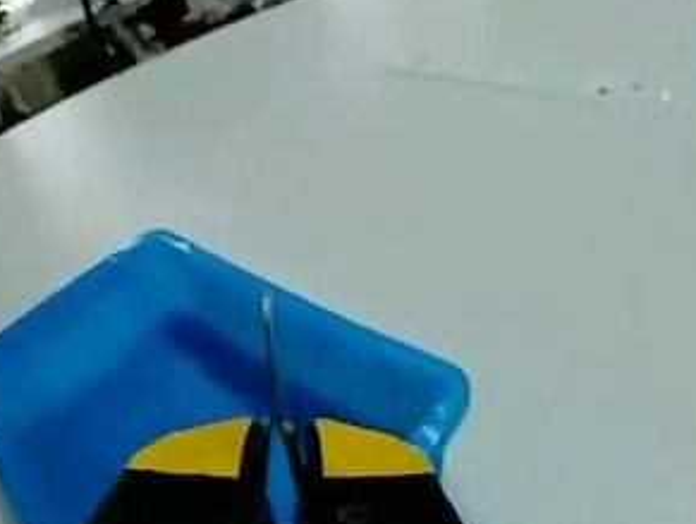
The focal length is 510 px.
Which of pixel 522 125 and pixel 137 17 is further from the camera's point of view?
pixel 137 17

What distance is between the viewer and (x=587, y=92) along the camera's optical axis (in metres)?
0.381

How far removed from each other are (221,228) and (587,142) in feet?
0.847

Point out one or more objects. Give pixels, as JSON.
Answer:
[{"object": "tweezers", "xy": [266, 376]}]

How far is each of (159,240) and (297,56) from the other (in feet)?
1.447

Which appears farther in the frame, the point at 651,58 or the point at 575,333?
the point at 651,58

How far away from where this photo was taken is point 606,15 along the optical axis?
54.1 cm

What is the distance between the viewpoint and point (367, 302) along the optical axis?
0.808 ft

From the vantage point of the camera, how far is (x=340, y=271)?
0.266m

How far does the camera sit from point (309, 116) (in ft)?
1.416

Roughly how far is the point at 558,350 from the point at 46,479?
21.5cm

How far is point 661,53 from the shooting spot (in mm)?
422

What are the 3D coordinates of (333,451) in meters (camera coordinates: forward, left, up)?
(0.092, 0.002, -0.036)

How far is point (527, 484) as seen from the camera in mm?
161

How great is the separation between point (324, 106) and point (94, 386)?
319 mm

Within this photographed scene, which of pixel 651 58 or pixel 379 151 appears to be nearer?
pixel 379 151

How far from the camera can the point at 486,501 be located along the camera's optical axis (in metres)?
0.160

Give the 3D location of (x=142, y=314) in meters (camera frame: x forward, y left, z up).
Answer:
(0.230, 0.098, -0.028)
